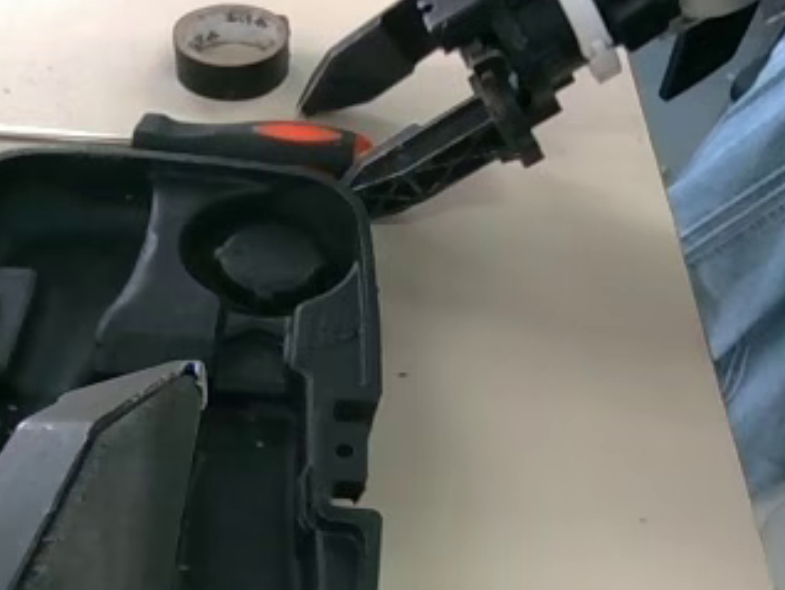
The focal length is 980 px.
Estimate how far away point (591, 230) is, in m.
0.380
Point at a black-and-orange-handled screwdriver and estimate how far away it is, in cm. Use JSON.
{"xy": [280, 144], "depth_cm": 36.1}
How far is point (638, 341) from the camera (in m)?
0.342
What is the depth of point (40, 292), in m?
0.303
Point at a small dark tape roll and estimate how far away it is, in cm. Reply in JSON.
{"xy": [235, 58], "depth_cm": 41.3}
